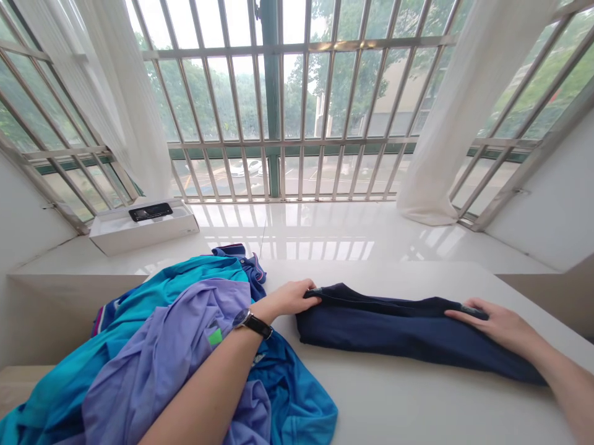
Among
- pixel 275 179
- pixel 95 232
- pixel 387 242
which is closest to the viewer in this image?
pixel 95 232

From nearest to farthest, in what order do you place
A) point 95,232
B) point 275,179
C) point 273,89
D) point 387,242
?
point 95,232
point 273,89
point 275,179
point 387,242

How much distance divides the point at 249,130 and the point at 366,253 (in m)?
1.32

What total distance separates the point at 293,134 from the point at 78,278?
1167mm

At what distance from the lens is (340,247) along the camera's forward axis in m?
1.51

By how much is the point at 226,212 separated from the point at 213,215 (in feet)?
0.37

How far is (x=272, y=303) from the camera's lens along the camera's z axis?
0.33 m

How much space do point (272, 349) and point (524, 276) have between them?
2.659 feet

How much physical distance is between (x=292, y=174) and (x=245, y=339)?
1.00 meters

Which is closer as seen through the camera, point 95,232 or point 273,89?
point 95,232

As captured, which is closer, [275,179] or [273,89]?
[273,89]

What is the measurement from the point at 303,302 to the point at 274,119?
3.276 ft

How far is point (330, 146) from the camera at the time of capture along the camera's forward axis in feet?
3.19

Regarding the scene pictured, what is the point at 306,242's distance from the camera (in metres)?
1.47

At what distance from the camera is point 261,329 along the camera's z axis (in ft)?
0.99

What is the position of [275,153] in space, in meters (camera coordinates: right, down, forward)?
(-0.114, -0.476, 0.992)

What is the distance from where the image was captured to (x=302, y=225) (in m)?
1.33

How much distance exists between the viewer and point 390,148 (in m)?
1.03

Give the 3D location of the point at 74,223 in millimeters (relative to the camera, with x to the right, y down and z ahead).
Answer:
(-1017, 8, 771)

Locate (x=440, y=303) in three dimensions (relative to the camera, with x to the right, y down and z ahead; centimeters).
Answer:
(28.4, 21.5, 41.7)

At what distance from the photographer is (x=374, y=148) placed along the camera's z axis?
994mm

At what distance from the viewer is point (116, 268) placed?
60.5 cm

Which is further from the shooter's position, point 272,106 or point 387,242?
point 387,242
